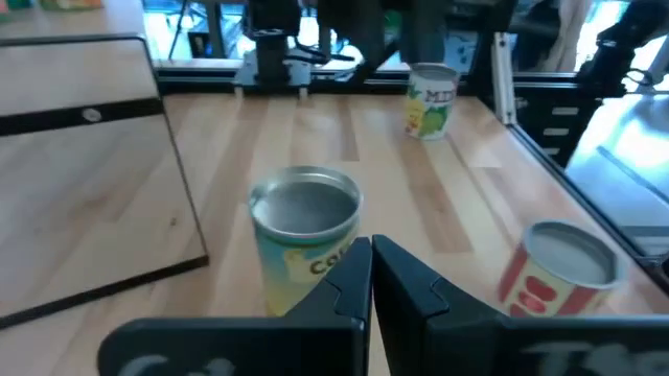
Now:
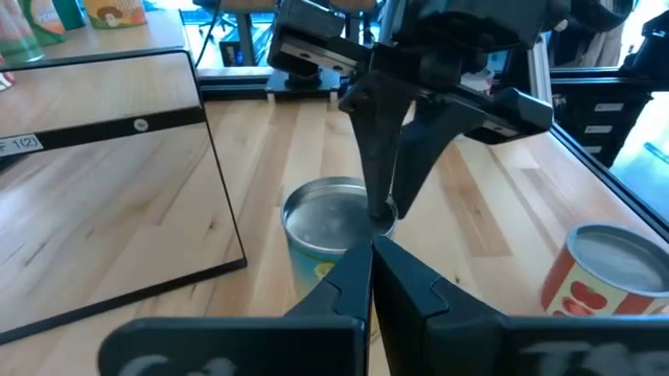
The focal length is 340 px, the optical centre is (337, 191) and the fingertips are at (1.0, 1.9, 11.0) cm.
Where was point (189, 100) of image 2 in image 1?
[146, 91]
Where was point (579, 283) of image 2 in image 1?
[533, 277]
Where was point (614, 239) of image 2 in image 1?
[565, 235]
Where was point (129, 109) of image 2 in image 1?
[78, 97]
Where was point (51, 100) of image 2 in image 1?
out of view
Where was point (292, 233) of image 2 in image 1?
[261, 220]
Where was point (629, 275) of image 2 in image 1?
[577, 268]
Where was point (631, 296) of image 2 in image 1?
[578, 289]
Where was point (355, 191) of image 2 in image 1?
[325, 181]
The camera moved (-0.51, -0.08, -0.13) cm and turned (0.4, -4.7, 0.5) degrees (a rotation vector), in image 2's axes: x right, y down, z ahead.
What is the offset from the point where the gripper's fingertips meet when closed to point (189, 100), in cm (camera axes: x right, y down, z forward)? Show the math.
Match in image 1: (146, 91)
Lens distortion: small
With the camera's turn undone = (146, 91) rotated by (-0.4, 4.7, -0.5) degrees = (181, 99)
Disparity in x = 181 − 189 = -8 px, too small to triangulate
Estimated depth ≈ 20.9 cm
Right of the camera = (x − centre x) × depth ÷ focal length = (189 − 337) × 20.9 ÷ 340 = -9.1 cm
Down from the camera = (y − centre y) × depth ÷ focal length = (100 − 191) × 20.9 ÷ 340 = -5.6 cm
From the fingertips = (right, down, depth) − fingertips = (-9.1, -5.6, 20.9) − (1.0, 1.9, 11.0) = (-10.1, -7.5, 9.9) cm
Between the fingers? no
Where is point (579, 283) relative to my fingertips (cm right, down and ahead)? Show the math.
Match in image 1: (533, 277)
Lens distortion: small
With the camera's turn undone = (533, 277) rotated by (-0.4, 4.7, -0.5) degrees = (573, 282)
Disparity in x = 573 − 579 = -6 px, too small to triangulate
Estimated depth ≈ 21.4 cm
Right of the camera ≈ 15.4 cm
Down from the camera ≈ 5.9 cm
From the fingertips = (right, down, depth) − fingertips = (15.4, 5.9, 21.4) − (1.0, 1.9, 11.0) = (14.4, 4.0, 10.4) cm
Between the fingers? no
